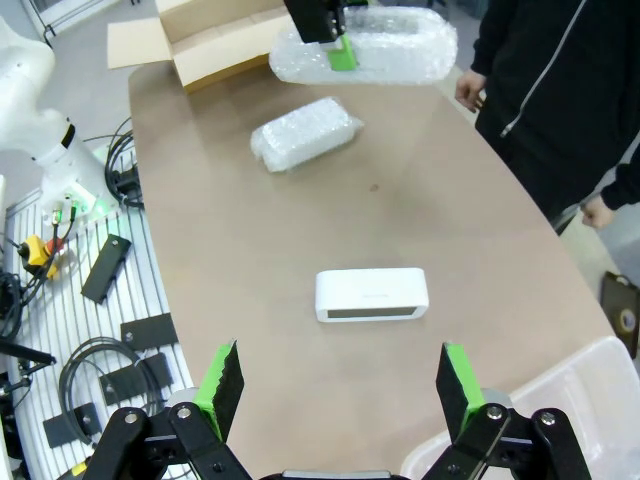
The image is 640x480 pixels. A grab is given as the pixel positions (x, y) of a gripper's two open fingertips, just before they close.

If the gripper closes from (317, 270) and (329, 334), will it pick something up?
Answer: No

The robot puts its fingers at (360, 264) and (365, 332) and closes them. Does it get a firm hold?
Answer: Yes

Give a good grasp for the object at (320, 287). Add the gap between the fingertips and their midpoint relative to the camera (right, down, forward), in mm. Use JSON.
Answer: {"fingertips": [[368, 328], [371, 266]], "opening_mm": 81, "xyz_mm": [62, 60, 444]}

